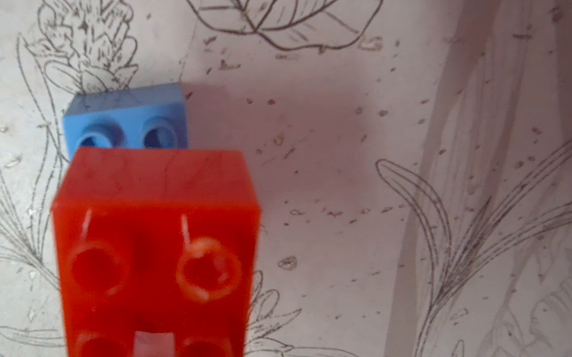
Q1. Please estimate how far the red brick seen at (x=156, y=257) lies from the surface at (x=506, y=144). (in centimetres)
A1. I'd say 12.9 cm.

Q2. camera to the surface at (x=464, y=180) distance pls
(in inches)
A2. 6.3 in, roughly.

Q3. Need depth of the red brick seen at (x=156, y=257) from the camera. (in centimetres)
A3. Depth: 6.3 cm.

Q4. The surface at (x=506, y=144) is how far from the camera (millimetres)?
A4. I'd estimate 159 mm.

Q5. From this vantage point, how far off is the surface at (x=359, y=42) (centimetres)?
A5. It's about 13.0 cm away.

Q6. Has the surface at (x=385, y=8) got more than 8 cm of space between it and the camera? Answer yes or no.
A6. yes

